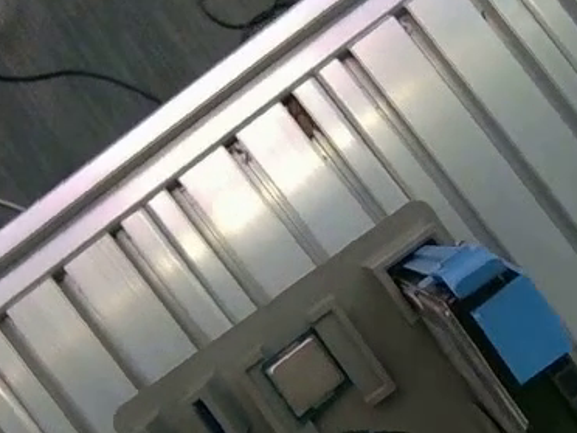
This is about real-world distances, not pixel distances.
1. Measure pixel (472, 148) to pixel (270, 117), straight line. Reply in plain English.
roughly 4.5 inches
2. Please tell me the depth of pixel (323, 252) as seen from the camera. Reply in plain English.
Somewhere near 13.4 inches.
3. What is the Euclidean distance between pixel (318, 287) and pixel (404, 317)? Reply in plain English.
roughly 1.9 inches
